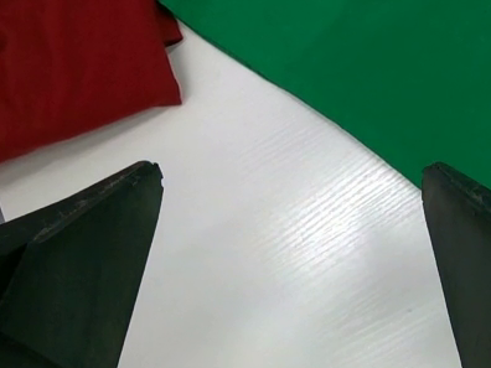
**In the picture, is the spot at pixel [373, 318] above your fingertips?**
no

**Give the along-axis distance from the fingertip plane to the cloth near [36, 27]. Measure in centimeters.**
20

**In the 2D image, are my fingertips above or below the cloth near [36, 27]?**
below

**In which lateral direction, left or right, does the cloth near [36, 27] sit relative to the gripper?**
left

